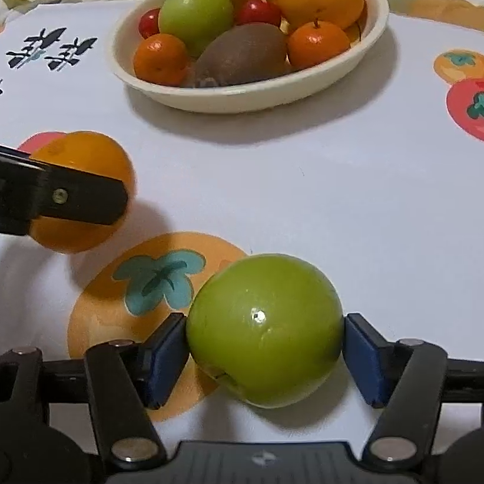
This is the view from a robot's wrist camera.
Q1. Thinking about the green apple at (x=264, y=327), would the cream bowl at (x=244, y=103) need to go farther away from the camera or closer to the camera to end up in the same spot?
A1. Closer

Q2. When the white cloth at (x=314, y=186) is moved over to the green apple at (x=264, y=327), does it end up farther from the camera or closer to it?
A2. Closer

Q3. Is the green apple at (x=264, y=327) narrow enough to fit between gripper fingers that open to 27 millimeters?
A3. No

